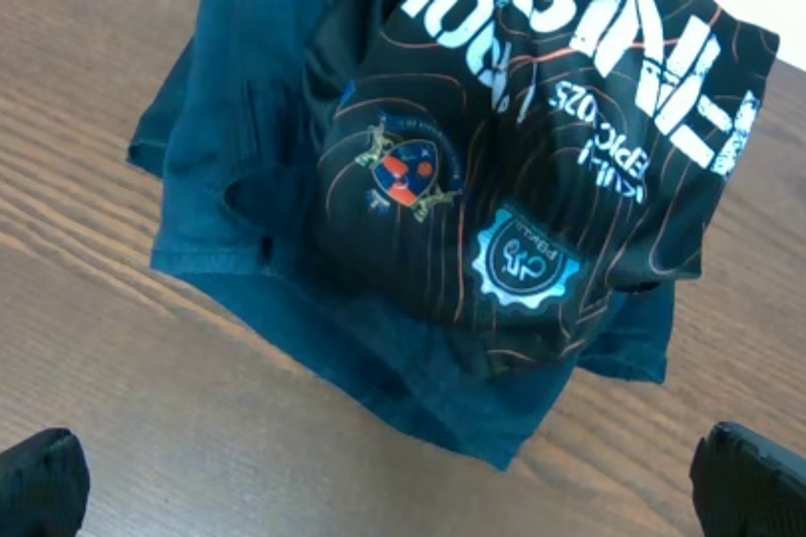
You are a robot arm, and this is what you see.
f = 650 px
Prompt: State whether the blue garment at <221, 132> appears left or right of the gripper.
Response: Left

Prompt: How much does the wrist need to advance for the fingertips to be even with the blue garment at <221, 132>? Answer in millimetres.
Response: Roughly 221 mm

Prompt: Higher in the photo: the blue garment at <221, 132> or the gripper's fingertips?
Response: The blue garment at <221, 132>

